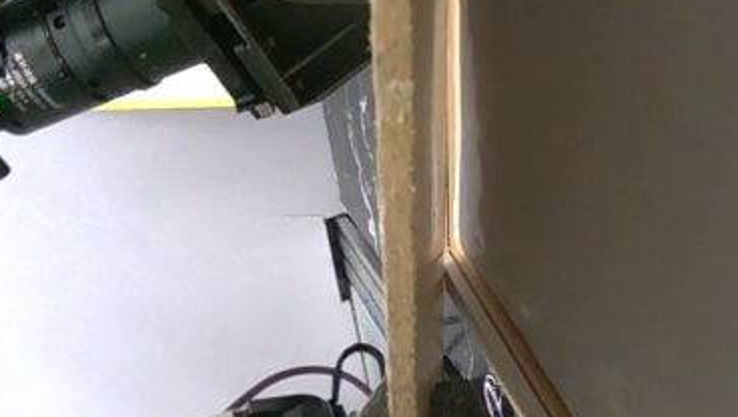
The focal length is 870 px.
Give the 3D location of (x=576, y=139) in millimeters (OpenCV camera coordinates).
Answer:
(78, -26, 320)

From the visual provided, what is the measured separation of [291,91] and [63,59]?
9.8cm

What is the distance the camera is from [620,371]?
327 mm

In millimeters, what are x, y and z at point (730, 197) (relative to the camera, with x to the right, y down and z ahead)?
(101, -3, 233)

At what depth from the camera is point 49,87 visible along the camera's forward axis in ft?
1.336

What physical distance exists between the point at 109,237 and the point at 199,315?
121 mm

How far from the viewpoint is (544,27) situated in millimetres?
324

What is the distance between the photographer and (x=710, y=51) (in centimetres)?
22.8

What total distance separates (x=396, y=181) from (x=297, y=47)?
334 millimetres

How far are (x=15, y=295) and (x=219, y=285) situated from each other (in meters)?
0.188

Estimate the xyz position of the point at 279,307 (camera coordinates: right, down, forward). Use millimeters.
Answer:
(-92, 106, 933)

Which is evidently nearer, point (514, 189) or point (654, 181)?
point (654, 181)

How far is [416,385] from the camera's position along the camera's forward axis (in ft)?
0.317

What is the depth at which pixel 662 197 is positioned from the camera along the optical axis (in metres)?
0.269

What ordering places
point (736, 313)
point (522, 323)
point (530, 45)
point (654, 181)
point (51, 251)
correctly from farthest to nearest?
1. point (51, 251)
2. point (522, 323)
3. point (530, 45)
4. point (654, 181)
5. point (736, 313)

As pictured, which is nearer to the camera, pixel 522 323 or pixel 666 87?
pixel 666 87

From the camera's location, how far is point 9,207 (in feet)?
2.710

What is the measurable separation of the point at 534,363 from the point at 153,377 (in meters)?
0.601

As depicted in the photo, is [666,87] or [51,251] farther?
[51,251]

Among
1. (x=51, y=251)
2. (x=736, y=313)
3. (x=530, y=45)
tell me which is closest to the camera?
(x=736, y=313)

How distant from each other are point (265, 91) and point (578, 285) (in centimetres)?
17.1

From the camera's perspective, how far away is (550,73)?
330mm

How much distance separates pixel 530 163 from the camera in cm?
36.8
